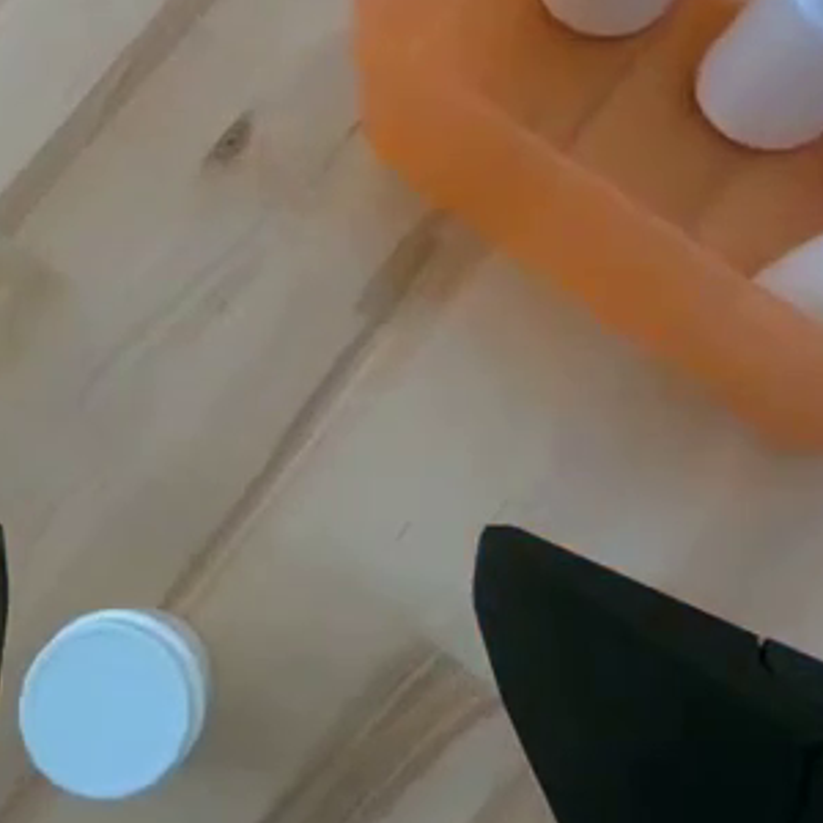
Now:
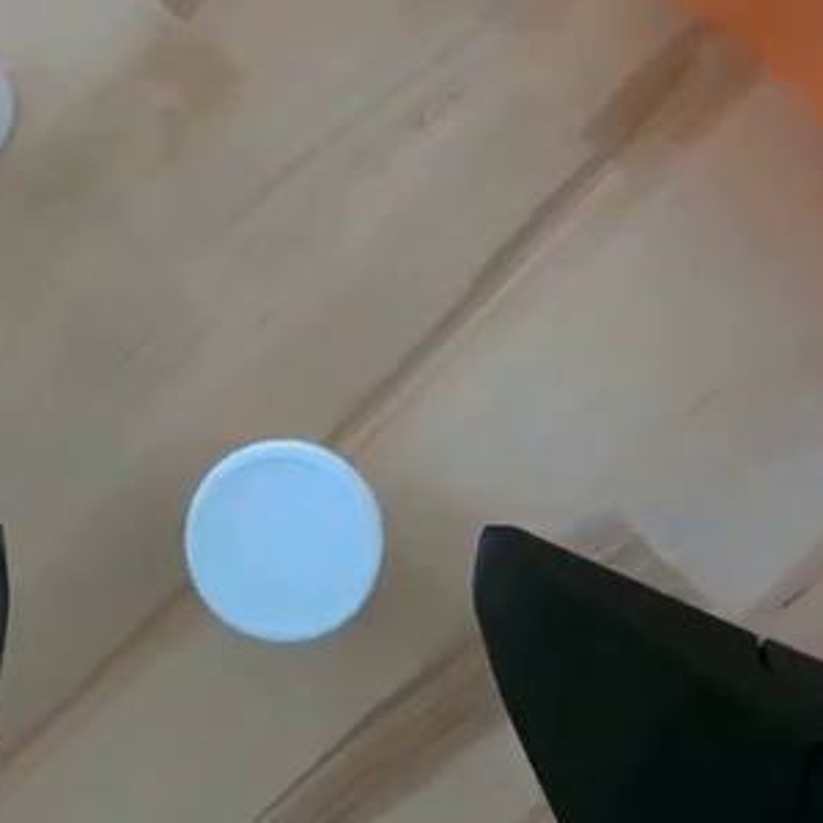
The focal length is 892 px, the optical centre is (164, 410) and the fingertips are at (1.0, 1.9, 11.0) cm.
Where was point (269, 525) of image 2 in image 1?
[94, 692]
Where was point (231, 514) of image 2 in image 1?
[60, 687]
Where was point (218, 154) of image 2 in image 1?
[49, 350]
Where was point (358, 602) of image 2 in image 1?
[181, 751]
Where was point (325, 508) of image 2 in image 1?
[141, 671]
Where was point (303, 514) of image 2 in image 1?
[122, 678]
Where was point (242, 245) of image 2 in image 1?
[77, 428]
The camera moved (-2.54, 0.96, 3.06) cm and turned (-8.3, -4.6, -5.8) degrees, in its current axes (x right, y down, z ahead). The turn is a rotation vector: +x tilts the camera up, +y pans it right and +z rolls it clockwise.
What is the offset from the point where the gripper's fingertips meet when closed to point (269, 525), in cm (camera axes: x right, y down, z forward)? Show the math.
In image 1: (94, 692)
Lens distortion: small
With the camera's turn undone = (94, 692) rotated by (8.3, 4.6, 5.8) degrees = (146, 550)
Parallax in x = 146 − 269 = -123 px
Pixels from centre = 146 − 164 = -18 px
Depth = (focal length × move right − pixels from centre × move ahead) ÷ parallax = (892 × (-2.54) − (-18) × 3.06) ÷ (-123) = (-2265.68 − (-55.08)) ÷ (-123) = -2210.6 ÷ (-123) = 18.0 cm
Right of the camera = (x − centre x) × depth ÷ focal length = (269 − 164) × 18.0 ÷ 892 = 2.1 cm
Down from the camera = (y − centre y) × depth ÷ focal length = (525 − 410) × 18.0 ÷ 892 = 2.3 cm
From the fingertips = (right, down, depth) − fingertips = (2.1, 2.3, 18.0) − (1.0, 1.9, 11.0) = (1.1, 0.4, 7.0) cm
Would the fingertips close on that exact spot? no
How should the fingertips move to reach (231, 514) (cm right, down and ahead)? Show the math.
In image 1: (60, 687)
Lens distortion: small
With the camera's turn undone = (60, 687) rotated by (8.3, 4.6, 5.8) degrees = (114, 541)
Parallax in x = 114 − 231 = -117 px
Pixels from centre = 114 − 164 = -50 px
Depth = (focal length × move right − pixels from centre × move ahead) ÷ parallax = (892 × (-2.54) − (-50) × 3.06) ÷ (-117) = (-2265.68 − (-153)) ÷ (-117) = -2112.68 ÷ (-117) = 18.1 cm
Right of the camera = (x − centre x) × depth ÷ focal length = (231 − 164) × 18.1 ÷ 892 = 1.4 cm
Down from the camera = (y − centre y) × depth ÷ focal length = (514 − 410) × 18.1 ÷ 892 = 2.1 cm
From the fingertips = (right, down, depth) − fingertips = (1.4, 2.1, 18.1) − (1.0, 1.9, 11.0) = (0.4, 0.2, 7.1) cm
Would the fingertips close on that exact spot? no
